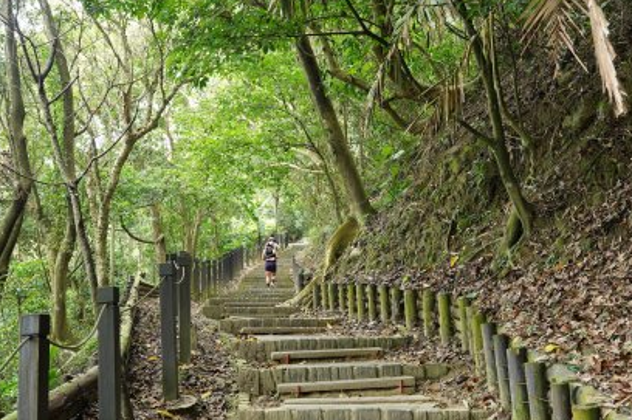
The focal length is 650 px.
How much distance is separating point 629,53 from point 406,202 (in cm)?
477

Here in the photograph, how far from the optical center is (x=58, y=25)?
8.54 meters

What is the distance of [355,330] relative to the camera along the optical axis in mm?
9085

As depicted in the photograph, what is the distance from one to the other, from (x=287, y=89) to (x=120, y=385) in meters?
11.9

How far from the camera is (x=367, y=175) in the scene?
17.5 meters

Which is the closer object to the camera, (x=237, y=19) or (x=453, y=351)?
(x=453, y=351)

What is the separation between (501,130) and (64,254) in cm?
634

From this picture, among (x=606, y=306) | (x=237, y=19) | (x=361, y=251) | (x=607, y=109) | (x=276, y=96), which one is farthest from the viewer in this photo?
(x=276, y=96)

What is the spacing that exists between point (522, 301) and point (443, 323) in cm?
116

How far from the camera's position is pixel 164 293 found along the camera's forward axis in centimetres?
661

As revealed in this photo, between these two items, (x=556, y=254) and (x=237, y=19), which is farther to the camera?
(x=237, y=19)

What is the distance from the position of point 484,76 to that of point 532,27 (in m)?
4.41

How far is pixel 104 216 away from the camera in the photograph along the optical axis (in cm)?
1008

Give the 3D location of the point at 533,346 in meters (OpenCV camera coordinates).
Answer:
(1.65, 1.03, 4.99)

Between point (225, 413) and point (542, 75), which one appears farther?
point (542, 75)

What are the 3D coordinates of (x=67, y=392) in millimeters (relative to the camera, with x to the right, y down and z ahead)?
(-1934, 1418, 5075)

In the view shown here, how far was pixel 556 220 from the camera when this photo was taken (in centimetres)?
678

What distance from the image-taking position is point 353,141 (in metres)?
18.0

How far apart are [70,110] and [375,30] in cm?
483

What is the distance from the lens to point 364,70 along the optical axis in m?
12.3

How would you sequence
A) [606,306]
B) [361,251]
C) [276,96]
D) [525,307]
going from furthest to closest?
1. [276,96]
2. [361,251]
3. [525,307]
4. [606,306]

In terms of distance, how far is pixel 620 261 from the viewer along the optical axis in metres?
5.29

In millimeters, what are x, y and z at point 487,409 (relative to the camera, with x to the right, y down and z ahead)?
(1410, 1645, 5432)
